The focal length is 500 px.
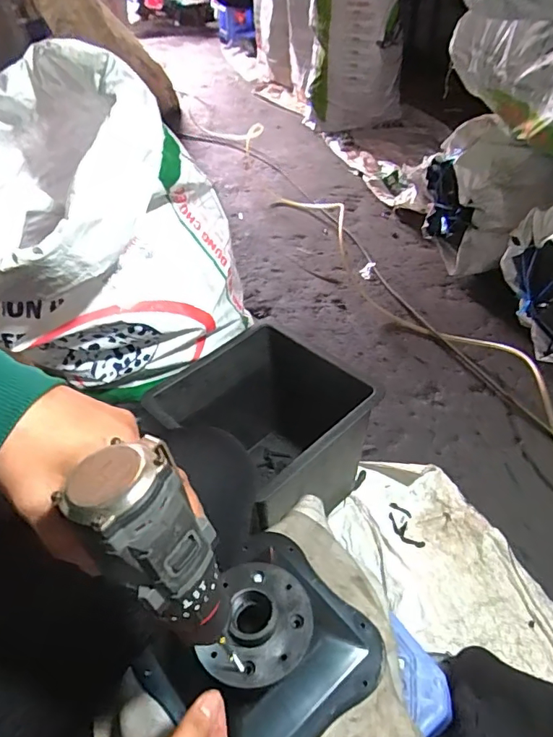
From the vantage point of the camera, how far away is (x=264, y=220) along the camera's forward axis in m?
1.641

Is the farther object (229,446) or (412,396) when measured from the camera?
(412,396)

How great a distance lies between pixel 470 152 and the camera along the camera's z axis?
1195 millimetres

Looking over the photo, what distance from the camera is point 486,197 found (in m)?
1.189

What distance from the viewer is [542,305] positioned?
40.13 inches

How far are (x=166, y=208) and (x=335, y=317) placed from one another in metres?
0.608

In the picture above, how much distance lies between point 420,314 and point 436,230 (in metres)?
0.311

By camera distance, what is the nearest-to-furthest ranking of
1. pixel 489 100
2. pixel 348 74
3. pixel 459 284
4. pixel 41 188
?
pixel 41 188, pixel 489 100, pixel 459 284, pixel 348 74

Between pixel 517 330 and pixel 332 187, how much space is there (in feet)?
3.157

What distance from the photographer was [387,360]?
43.78 inches

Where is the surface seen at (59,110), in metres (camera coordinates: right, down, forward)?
(-0.333, -0.398, 0.785)

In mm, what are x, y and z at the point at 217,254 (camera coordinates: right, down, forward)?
(-91, -178, 786)

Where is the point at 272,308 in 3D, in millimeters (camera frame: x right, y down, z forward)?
(-9, -155, 1282)

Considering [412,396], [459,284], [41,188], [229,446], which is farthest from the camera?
[459,284]

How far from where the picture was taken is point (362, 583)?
0.496m

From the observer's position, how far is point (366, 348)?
3.767 feet

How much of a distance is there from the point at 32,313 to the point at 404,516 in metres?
0.632

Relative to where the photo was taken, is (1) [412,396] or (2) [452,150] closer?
(1) [412,396]

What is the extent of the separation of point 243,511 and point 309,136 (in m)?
2.086

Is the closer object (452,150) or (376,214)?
(452,150)

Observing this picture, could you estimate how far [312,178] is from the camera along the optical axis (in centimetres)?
188.7

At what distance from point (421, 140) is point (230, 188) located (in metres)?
0.894

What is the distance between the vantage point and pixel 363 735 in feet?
1.326
